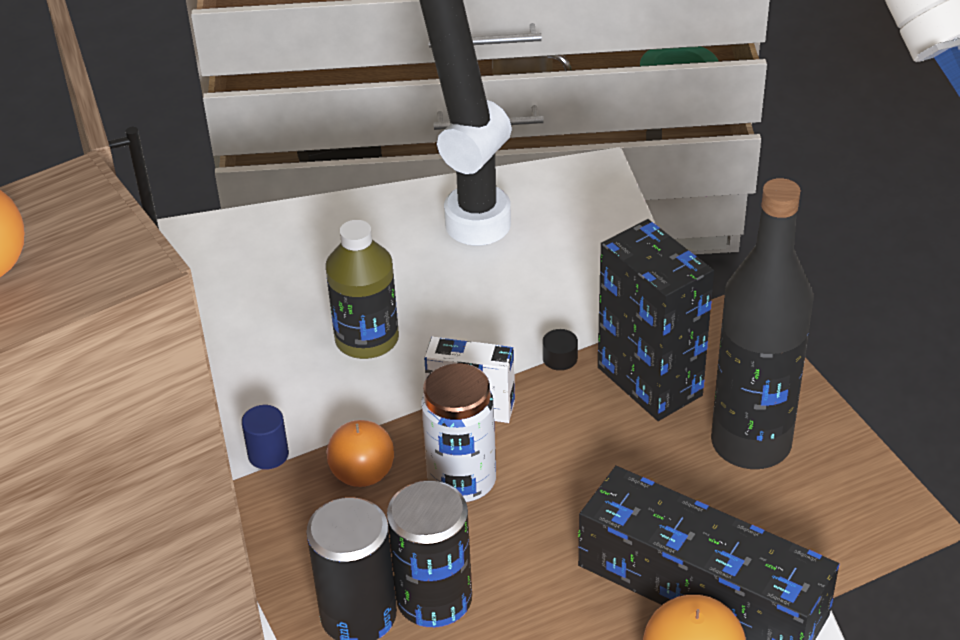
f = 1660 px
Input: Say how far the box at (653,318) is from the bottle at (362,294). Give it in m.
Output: 0.29 m
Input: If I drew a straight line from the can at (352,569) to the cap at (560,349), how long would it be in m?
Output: 0.38 m
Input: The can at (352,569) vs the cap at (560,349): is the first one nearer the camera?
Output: yes
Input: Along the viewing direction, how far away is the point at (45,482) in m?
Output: 1.15 m
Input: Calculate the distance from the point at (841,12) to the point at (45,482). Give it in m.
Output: 2.48 m
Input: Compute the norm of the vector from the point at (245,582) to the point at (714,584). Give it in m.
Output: 0.38 m
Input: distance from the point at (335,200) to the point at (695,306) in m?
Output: 0.50 m
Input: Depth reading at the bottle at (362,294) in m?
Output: 1.60 m
